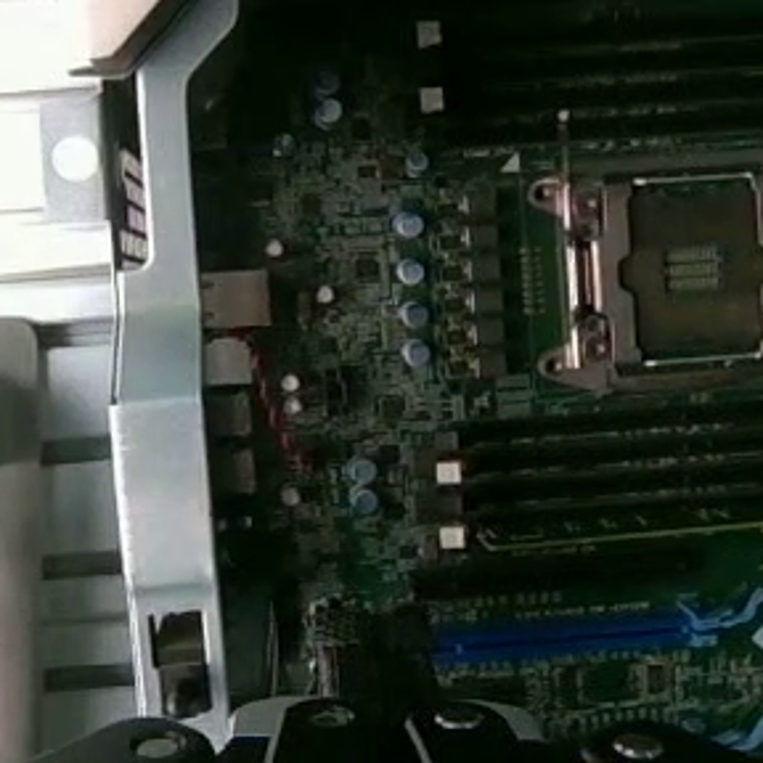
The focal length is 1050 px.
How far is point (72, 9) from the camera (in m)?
0.193
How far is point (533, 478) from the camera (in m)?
0.336
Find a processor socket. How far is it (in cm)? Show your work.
Location: (690, 247)
Edge pixels: (680, 158), (695, 388)
Size in pixels = sqrt((695 - 680)**2 + (388 - 158)**2) = 230 px
Real size ~ 7.4 cm
Depth = focal length * real size / size in pixels = 1050 * 7.4 / 230 = 33.8 cm
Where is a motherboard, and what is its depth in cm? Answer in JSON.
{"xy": [661, 358], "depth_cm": 33.6}
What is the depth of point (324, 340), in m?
0.336
